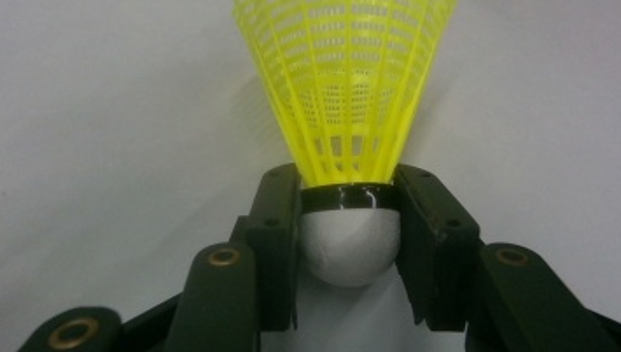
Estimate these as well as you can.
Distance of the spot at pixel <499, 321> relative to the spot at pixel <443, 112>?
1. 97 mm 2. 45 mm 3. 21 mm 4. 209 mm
1.
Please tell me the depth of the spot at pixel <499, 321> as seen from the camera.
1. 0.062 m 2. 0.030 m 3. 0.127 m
1.
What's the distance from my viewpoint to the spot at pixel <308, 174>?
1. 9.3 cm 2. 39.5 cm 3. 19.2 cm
1.
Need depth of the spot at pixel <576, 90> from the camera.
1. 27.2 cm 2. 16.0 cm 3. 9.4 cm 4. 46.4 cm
2.
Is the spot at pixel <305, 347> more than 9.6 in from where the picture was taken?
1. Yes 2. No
2.
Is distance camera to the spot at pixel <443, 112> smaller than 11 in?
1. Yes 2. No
1.
